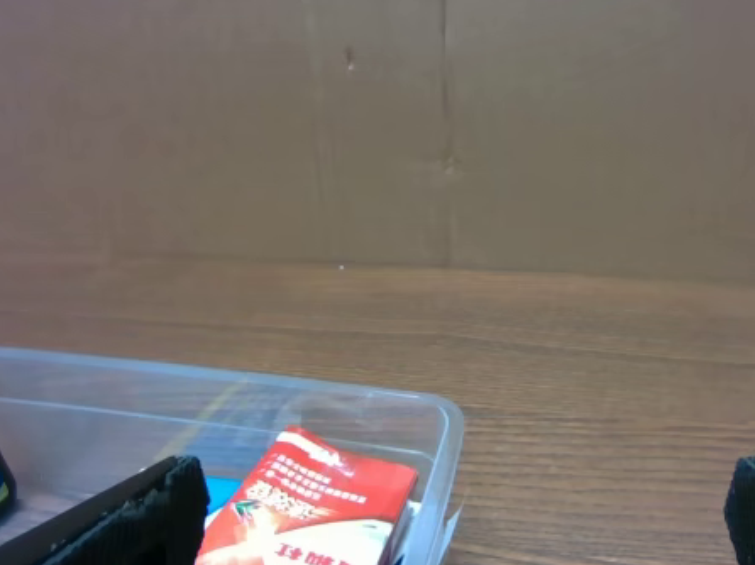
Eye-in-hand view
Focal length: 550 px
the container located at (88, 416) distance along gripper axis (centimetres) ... 18.0
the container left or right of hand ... left
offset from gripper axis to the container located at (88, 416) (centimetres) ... left by 21.4, then down by 12.7
